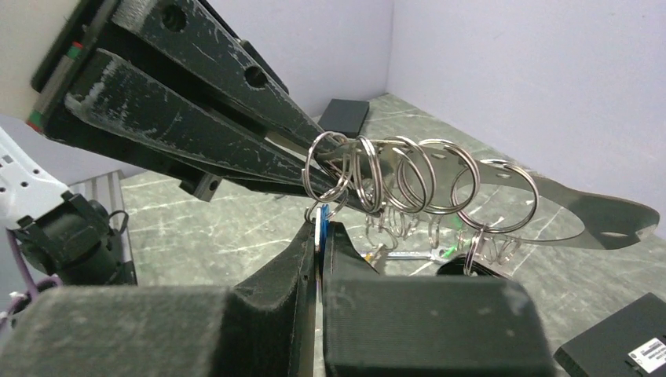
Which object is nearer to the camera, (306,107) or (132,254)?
(132,254)

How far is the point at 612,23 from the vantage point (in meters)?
0.48

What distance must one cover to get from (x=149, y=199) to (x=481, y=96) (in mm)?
698

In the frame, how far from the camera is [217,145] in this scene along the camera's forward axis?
0.13 meters

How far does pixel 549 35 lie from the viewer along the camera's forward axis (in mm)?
561

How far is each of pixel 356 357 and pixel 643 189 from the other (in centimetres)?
68.3

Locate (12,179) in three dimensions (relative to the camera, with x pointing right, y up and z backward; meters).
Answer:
(-0.355, 0.008, -0.367)

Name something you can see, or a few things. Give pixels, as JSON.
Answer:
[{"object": "thin silver wire keyring", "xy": [408, 184]}]

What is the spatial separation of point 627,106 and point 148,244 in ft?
2.54

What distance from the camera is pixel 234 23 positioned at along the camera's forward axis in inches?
26.68

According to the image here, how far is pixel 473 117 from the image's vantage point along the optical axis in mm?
755

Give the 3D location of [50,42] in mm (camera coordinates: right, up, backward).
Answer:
(-88, 44, -103)

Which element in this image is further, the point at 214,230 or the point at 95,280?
the point at 214,230

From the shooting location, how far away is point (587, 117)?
1.823 feet

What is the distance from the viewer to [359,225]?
56.5cm

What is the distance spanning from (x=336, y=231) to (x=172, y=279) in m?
0.46

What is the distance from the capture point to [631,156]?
0.52 metres

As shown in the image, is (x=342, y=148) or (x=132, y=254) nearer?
(x=342, y=148)
